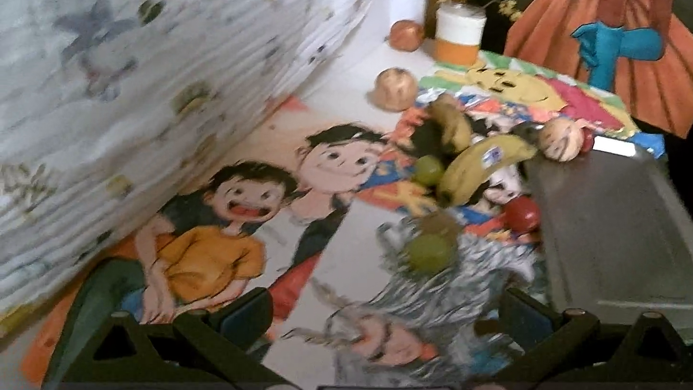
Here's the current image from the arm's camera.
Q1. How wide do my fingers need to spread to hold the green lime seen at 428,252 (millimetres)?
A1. 29 mm

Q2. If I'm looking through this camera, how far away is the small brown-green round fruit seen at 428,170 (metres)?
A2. 0.289 m

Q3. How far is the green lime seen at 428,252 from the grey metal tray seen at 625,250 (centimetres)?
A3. 19.0 cm

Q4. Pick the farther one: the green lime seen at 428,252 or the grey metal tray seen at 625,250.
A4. the grey metal tray

